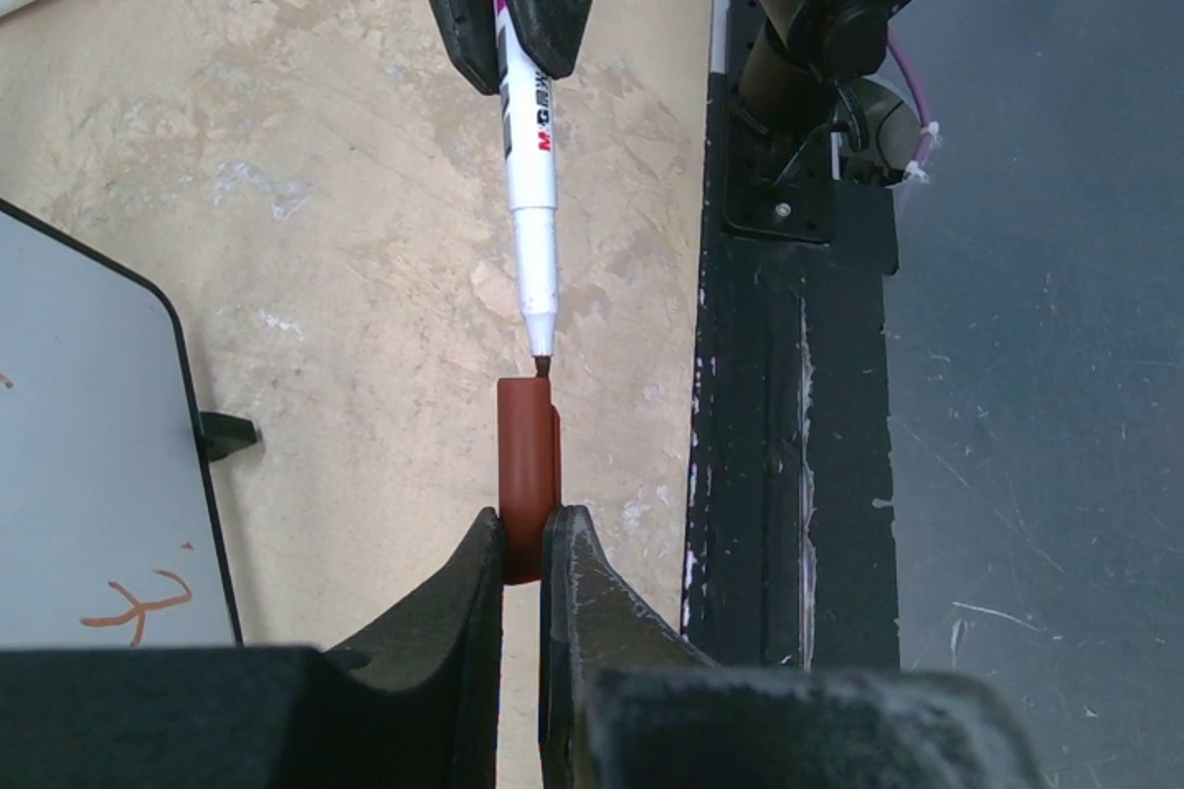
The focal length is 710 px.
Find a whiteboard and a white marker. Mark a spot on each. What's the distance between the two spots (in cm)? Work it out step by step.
Whiteboard: pixel (43, 532), depth ~ 23.6 cm
White marker: pixel (524, 86), depth ~ 13.5 cm
Gap across the image ~ 19.9 cm
Depth gap = 23.6 - 13.5 = 10.1 cm
Straight-line distance = sqrt(gap across the image**2 + depth gap**2) = sqrt(19.9**2 + 10.1**2) = 22.3 cm
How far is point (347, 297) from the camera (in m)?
0.40
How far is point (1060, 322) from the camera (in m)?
0.43
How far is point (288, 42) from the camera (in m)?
0.45
